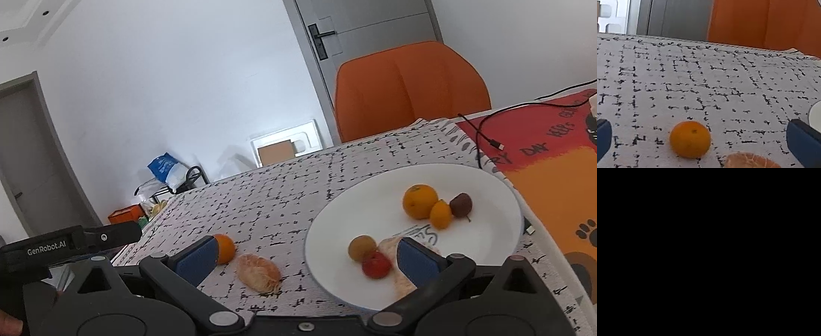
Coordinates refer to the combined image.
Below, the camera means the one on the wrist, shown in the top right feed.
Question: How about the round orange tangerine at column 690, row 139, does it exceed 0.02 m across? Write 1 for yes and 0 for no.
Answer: 1

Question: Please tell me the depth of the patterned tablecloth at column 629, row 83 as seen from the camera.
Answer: about 0.382 m

